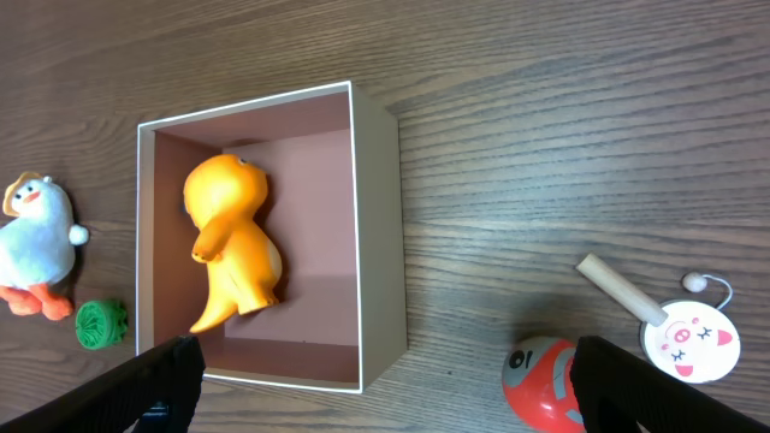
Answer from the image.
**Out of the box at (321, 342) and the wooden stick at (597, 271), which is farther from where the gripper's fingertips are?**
box

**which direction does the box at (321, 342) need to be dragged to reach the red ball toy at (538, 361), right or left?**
right

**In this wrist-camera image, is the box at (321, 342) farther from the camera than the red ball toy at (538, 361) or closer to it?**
farther

